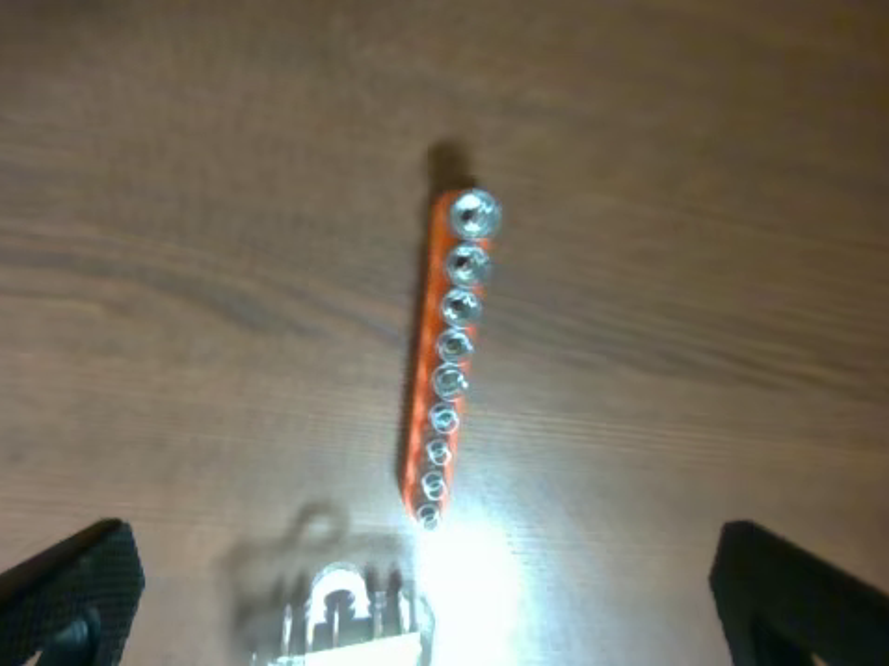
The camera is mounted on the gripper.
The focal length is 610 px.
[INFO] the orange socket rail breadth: 0.8 inches
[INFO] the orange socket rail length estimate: 4.7 inches
